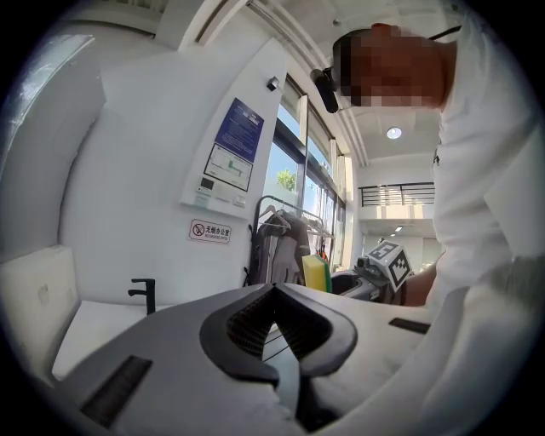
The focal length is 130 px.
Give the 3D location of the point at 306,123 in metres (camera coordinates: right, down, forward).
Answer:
(0.627, -1.742, 2.014)

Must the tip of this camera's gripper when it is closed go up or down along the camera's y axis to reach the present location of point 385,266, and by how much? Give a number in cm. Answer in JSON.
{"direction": "down", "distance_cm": 2.9}

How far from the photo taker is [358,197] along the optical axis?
3.991 m

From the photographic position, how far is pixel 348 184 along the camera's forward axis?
3611mm

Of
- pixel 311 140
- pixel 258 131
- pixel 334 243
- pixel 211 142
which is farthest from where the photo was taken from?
pixel 334 243

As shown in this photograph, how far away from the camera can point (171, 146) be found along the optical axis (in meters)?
0.529

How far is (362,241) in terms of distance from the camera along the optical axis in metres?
4.187

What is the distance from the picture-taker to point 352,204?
11.303 ft

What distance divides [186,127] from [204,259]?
0.778 metres

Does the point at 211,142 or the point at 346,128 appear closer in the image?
the point at 211,142

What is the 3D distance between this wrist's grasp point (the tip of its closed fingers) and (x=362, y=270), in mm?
214

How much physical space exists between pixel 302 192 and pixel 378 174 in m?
3.895

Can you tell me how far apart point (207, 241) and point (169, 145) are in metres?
0.574

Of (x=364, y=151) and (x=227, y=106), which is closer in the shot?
(x=227, y=106)

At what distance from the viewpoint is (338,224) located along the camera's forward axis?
323.6 centimetres

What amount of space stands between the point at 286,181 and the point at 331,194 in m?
1.553

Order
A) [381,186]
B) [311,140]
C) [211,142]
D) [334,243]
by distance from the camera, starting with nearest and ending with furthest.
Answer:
[211,142] → [311,140] → [334,243] → [381,186]

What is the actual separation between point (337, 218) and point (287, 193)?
210.2cm

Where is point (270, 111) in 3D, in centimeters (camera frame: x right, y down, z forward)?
(-1.5, -100.6, 99.9)

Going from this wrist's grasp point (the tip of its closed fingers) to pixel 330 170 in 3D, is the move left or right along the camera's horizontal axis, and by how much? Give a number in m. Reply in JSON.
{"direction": "right", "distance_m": 1.595}

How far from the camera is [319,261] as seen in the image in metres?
0.200

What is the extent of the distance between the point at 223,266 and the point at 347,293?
73.2cm

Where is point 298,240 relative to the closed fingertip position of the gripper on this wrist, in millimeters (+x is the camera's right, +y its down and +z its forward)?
(172, 98, 745)

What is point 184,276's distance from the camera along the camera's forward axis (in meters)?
0.586

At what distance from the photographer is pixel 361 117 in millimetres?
2916

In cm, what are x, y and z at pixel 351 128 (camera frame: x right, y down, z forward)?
(233.5, -266.6, 297.6)

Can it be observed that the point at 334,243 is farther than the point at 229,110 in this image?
Yes
